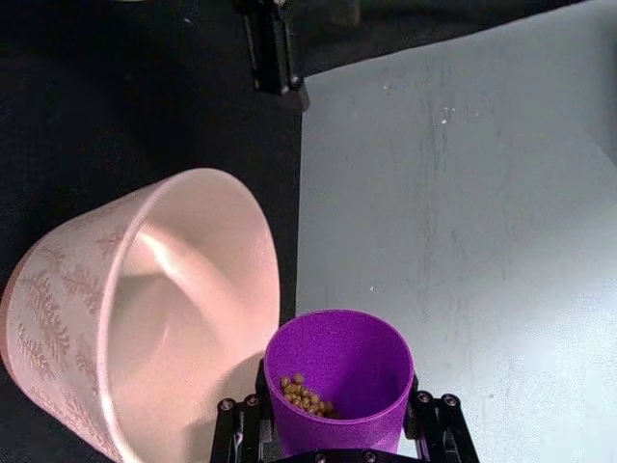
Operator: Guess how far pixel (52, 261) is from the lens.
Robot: 145 millimeters
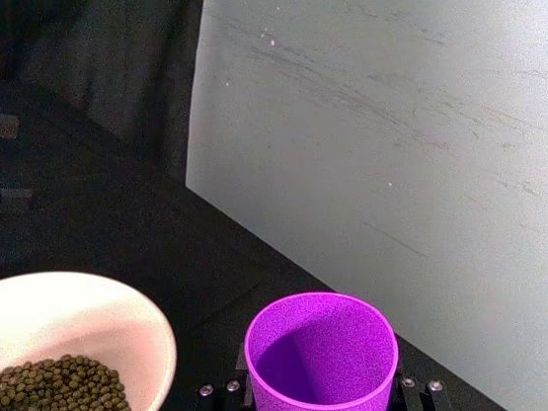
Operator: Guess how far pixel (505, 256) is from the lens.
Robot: 603 millimeters
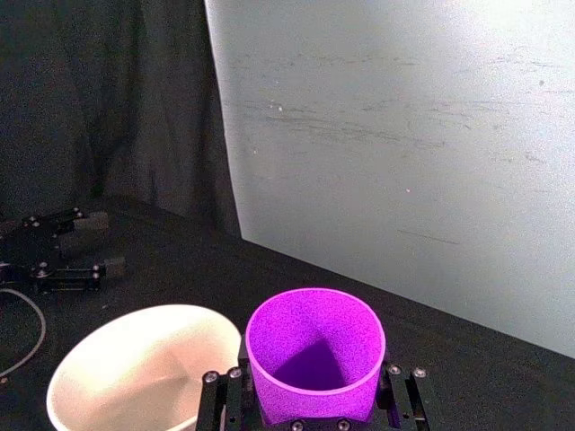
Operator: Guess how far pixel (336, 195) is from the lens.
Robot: 822 millimeters
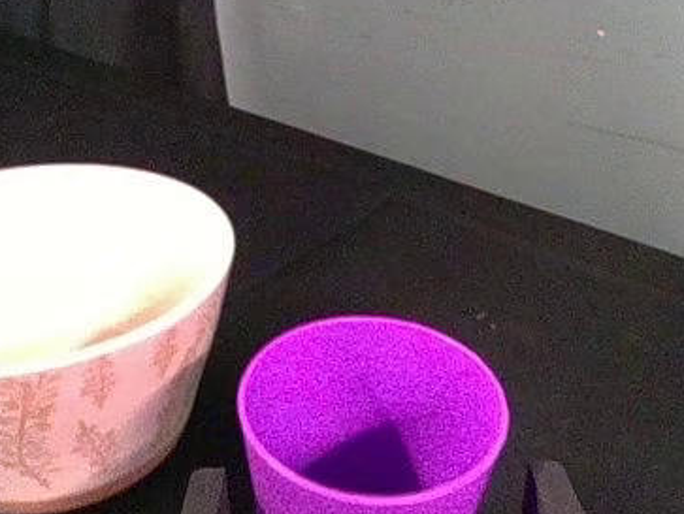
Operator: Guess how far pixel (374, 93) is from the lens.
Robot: 864 millimeters
